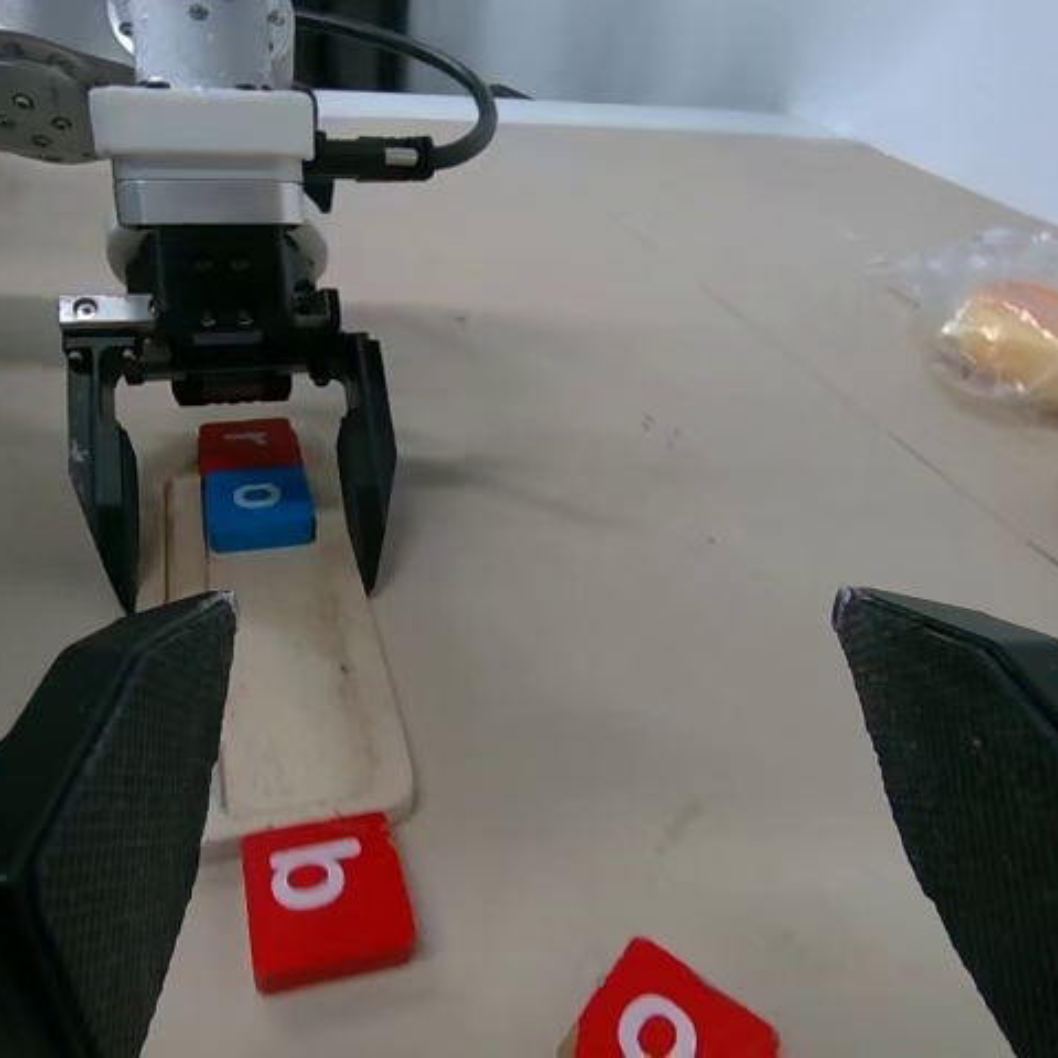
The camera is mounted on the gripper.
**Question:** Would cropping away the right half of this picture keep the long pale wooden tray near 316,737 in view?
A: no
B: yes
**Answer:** B

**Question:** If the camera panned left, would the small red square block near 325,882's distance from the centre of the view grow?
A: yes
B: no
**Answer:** B

